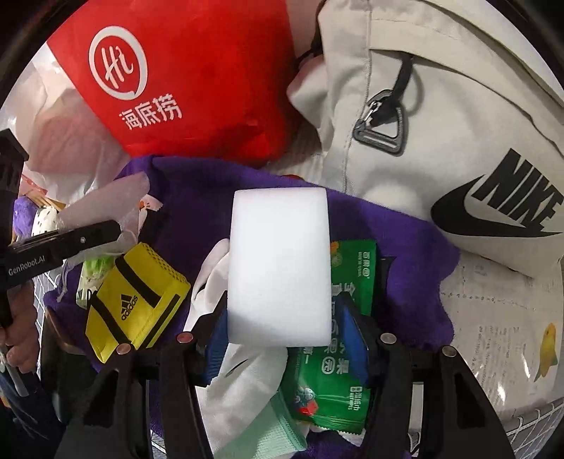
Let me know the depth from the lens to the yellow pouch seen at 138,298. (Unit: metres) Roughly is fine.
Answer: 0.14 m
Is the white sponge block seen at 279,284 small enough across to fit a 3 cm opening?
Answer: no
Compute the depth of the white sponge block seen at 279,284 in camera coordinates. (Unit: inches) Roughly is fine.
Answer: 4 in
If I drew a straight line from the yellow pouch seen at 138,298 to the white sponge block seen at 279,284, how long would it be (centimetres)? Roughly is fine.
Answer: 12 cm
